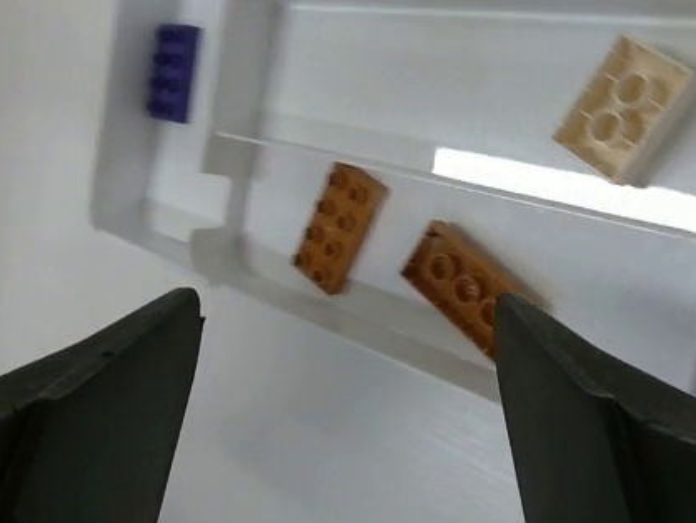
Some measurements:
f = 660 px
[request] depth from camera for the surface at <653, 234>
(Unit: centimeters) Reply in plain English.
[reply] The surface at <653, 234> appears at a camera distance of 24.8 cm.
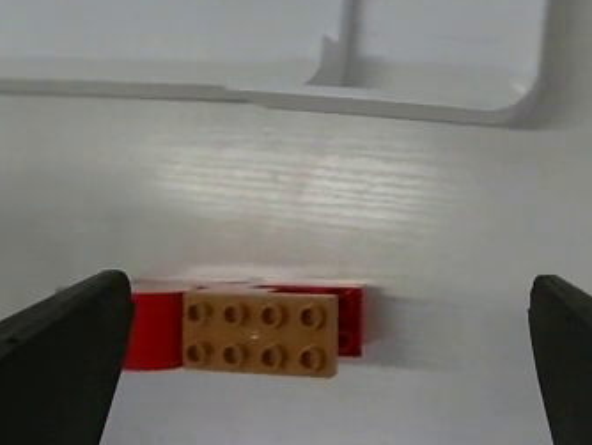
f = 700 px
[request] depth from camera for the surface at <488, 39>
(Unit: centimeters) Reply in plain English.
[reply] The surface at <488, 39> appears at a camera distance of 31.0 cm.
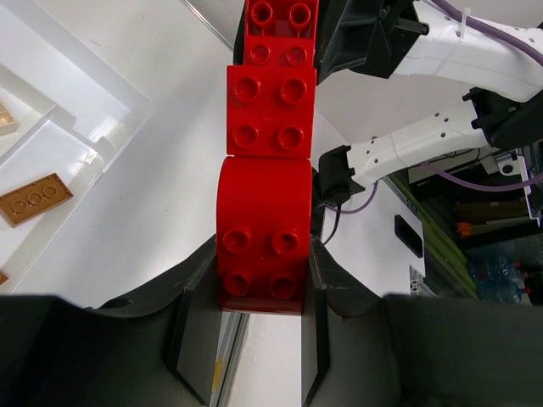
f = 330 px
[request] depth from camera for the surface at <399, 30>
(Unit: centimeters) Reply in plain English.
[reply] The surface at <399, 30> appears at a camera distance of 29.5 cm.
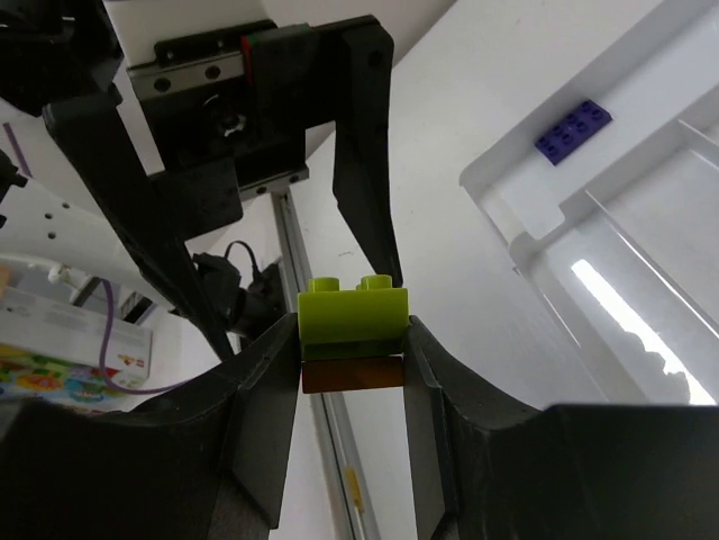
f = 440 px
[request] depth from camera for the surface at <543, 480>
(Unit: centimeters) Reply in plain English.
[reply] The surface at <543, 480> appears at a camera distance of 3.4 cm.
